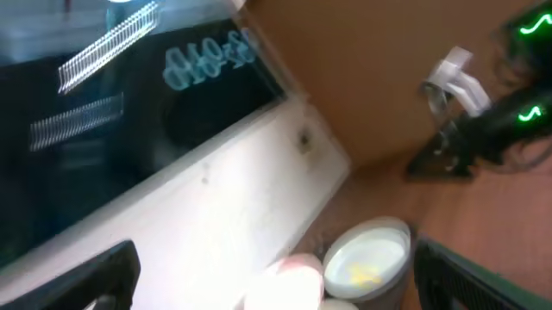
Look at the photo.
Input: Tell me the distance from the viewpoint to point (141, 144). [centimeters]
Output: Approximately 70.3 cm.
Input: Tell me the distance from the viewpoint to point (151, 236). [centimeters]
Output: Approximately 64.3 cm.
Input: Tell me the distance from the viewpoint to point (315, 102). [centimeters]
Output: Approximately 113.0 cm.
